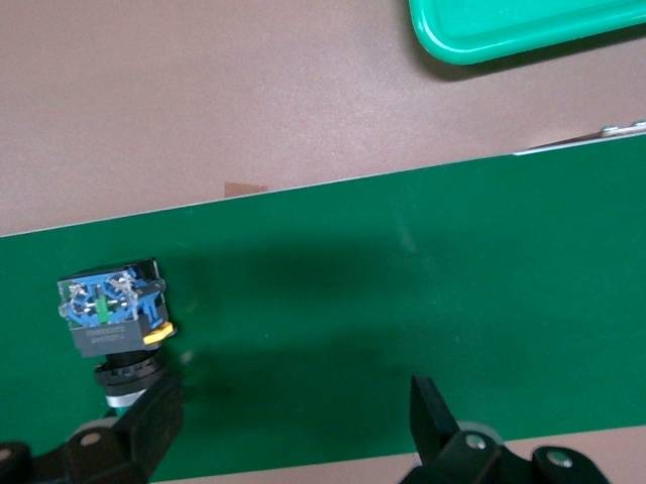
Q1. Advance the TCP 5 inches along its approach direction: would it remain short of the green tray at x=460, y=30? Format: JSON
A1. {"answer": false}

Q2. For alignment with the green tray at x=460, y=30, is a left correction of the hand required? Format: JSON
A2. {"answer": false}

